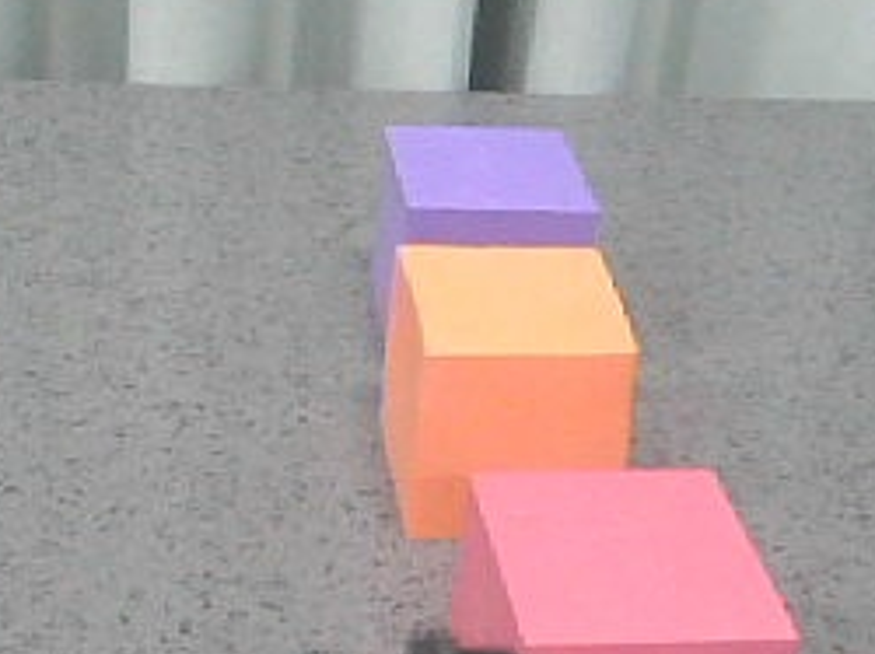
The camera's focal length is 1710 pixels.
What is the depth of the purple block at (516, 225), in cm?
53.6
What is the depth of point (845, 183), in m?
0.699
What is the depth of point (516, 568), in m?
0.373
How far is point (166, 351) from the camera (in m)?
0.549
